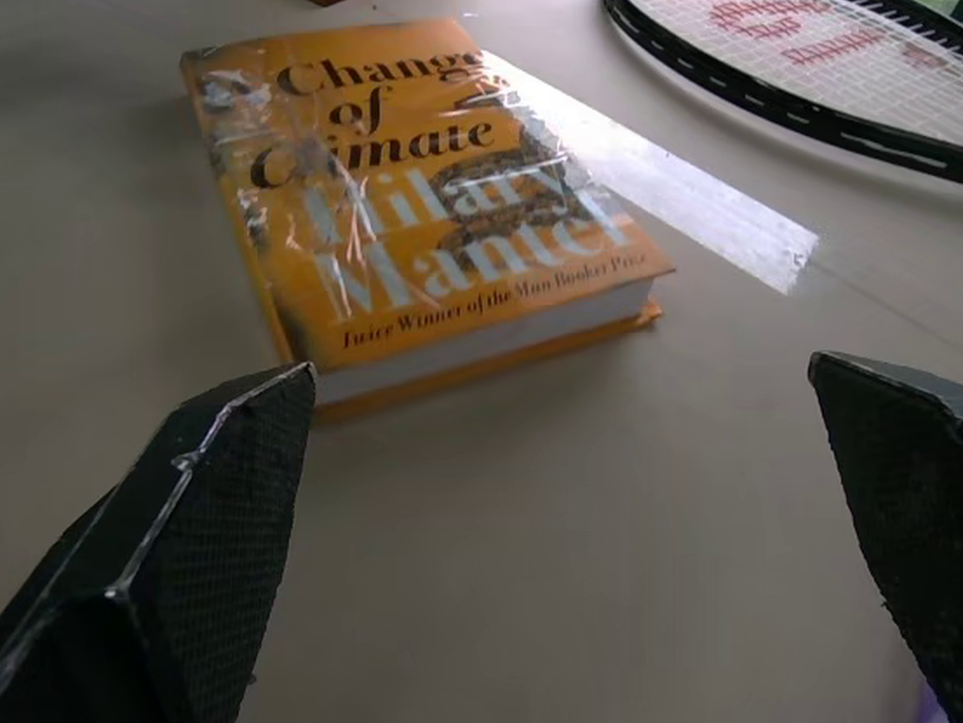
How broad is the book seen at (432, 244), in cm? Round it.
14
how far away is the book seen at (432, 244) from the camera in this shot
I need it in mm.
256
